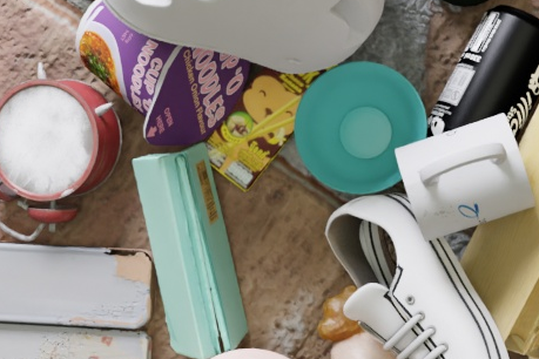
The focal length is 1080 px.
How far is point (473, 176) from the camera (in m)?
0.853
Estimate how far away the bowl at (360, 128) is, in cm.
100.2
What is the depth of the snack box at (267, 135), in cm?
101.7
